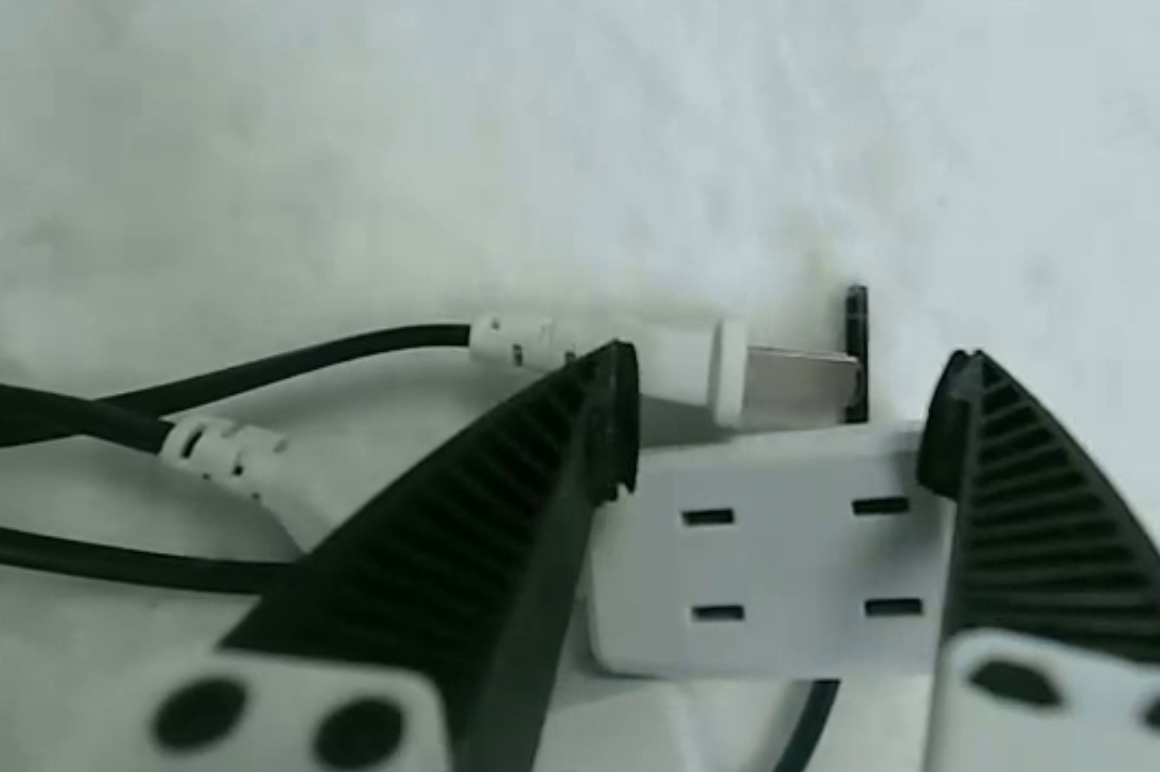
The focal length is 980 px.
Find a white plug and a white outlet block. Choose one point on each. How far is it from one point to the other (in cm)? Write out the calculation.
White plug: at (708, 368), depth ~ 13.4 cm
White outlet block: at (780, 552), depth ~ 12.5 cm
Offset across the image ~ 2.4 cm
Depth offset = 13.4 - 12.5 = 0.9 cm
Distance = sqrt(offset across the image**2 + depth offset**2) = sqrt(2.4**2 + 0.9**2) = 2.6 cm
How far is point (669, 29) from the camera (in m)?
0.149
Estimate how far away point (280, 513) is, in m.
0.141
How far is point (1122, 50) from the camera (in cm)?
14.3
